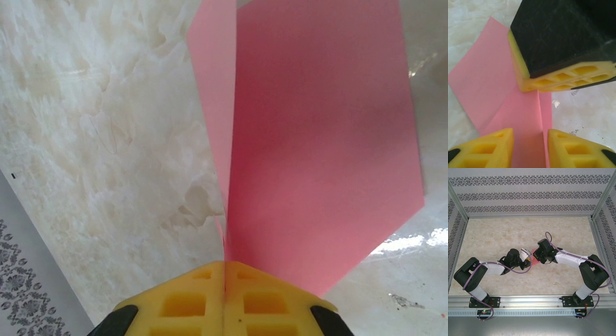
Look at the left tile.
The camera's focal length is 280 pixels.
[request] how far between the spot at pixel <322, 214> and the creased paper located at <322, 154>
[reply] About 3.0 centimeters
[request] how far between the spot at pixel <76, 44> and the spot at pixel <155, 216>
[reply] About 14.9 centimeters
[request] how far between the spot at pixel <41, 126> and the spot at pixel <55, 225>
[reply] About 18.8 centimeters
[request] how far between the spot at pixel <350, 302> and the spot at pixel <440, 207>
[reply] About 7.0 centimeters
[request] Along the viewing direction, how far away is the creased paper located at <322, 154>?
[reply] About 12.1 centimeters
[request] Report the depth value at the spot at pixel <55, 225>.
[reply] About 43.1 centimeters
